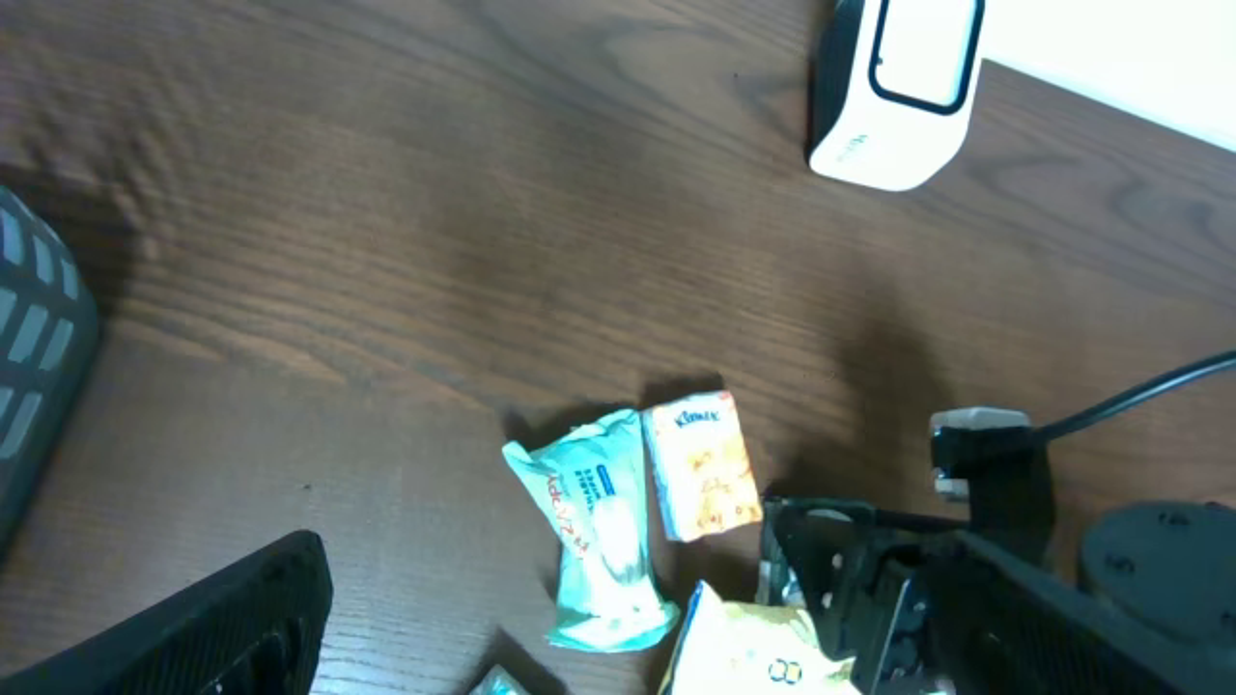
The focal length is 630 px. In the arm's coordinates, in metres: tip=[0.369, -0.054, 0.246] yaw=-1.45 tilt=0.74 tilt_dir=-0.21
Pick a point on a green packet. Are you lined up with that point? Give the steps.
Green packet: at (582, 473)
Where the gripper would land, going straight down: (482, 517)
Error right in the picture ~ 0.045 m
Error up in the picture ~ 0.023 m
Picture right, in the arm's axes = (cos(yaw), sin(yaw)) = (cos(-1.45), sin(-1.45)) = (0.121, -0.993)
Picture up, in the arm's axes = (-sin(yaw), cos(yaw)) = (0.993, 0.121)
Move = error right * picture right + error up * picture up = 0.045 * (0.121, -0.993) + 0.023 * (0.993, 0.121) = (0.028, -0.042) m
Goal = tip + move = (0.369, -0.054) + (0.028, -0.042) = (0.397, -0.096) m
Distance to move = sqrt(0.028**2 + (-0.042)**2) = 0.050 m
Lined up (within 0.02 m)? 0.050 >= 0.02, so no
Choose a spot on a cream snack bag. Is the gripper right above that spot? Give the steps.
Cream snack bag: at (702, 464)
Where the gripper would land, going straight down: (482, 517)
Error right in the picture ~ 0.110 m
Error up in the picture ~ 0.029 m
Picture right, in the arm's axes = (cos(yaw), sin(yaw)) = (cos(-1.45), sin(-1.45)) = (0.121, -0.993)
Picture up, in the arm's axes = (-sin(yaw), cos(yaw)) = (0.993, 0.121)
Move = error right * picture right + error up * picture up = 0.110 * (0.121, -0.993) + 0.029 * (0.993, 0.121) = (0.042, -0.106) m
Goal = tip + move = (0.369, -0.054) + (0.042, -0.106) = (0.411, -0.160) m
Distance to move = sqrt(0.042**2 + (-0.106)**2) = 0.114 m
Lined up (within 0.02 m)? 0.114 >= 0.02, so no
